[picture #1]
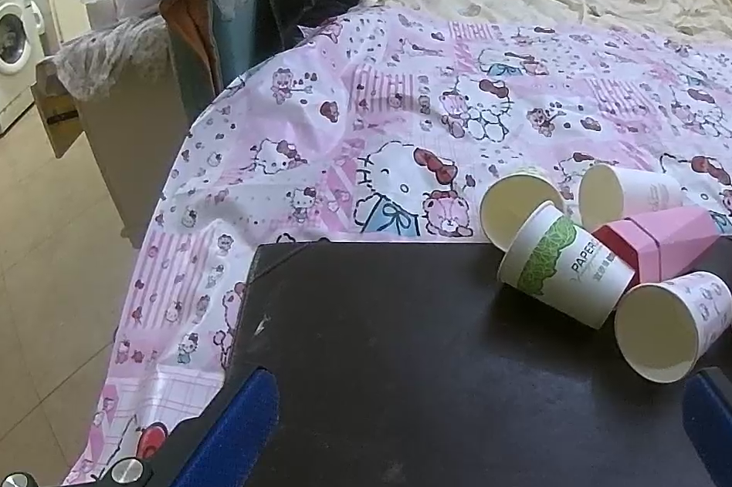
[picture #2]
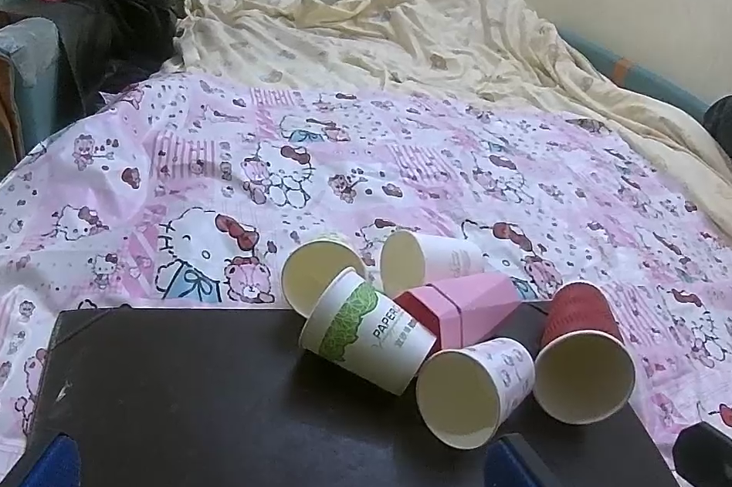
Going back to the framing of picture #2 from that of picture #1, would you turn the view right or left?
Right
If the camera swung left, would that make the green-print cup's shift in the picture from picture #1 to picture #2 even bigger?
No
